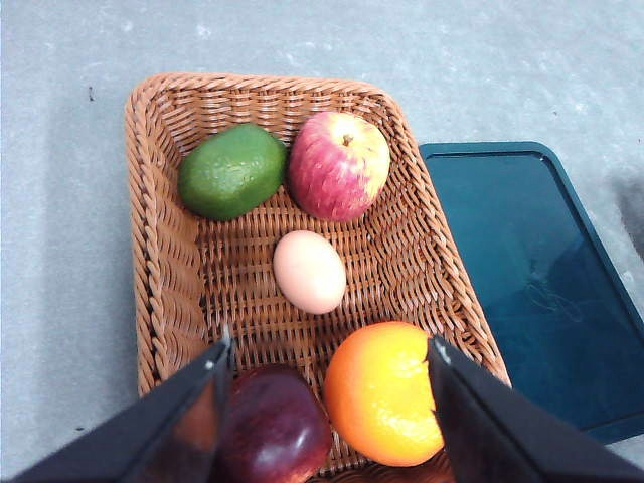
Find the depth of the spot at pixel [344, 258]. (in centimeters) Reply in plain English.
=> That's 34.2 cm.
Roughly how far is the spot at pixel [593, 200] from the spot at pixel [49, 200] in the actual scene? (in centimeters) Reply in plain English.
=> Straight line: 47.7 cm.
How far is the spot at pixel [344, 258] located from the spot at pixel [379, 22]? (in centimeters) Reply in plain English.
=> Somewhere around 31.0 cm.
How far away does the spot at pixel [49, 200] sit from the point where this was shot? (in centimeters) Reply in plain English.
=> Around 31.6 cm.
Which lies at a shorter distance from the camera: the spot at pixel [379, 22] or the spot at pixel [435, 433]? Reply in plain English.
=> The spot at pixel [435, 433] is closer.
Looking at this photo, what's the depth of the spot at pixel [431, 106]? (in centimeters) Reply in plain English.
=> Close to 46.6 cm.
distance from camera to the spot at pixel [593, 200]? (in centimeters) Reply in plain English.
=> That's 46.0 cm.
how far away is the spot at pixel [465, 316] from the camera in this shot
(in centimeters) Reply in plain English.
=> Roughly 28.7 cm.
